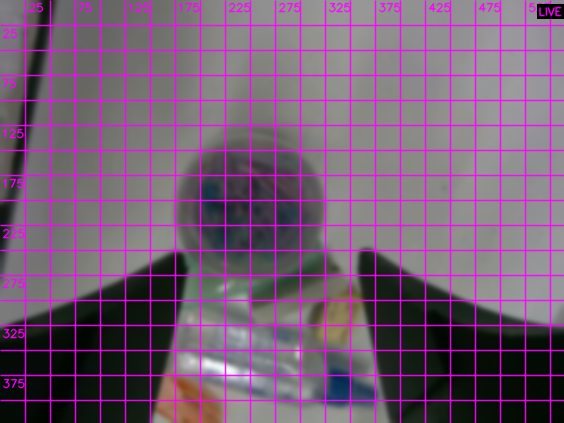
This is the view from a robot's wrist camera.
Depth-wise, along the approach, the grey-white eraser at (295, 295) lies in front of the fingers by five millimetres.
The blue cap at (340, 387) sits one hundred seven millimetres from the gripper's fingertips.
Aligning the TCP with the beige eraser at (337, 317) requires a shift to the right.
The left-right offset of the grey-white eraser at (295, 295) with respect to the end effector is twelve millimetres right.
